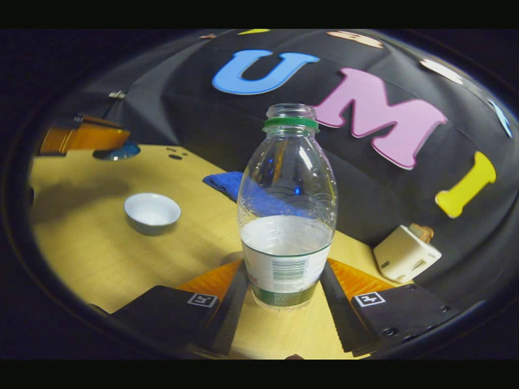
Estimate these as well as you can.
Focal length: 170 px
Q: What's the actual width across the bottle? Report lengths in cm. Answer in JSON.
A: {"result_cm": 6.2}
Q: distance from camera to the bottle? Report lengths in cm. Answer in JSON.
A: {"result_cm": 8.8}
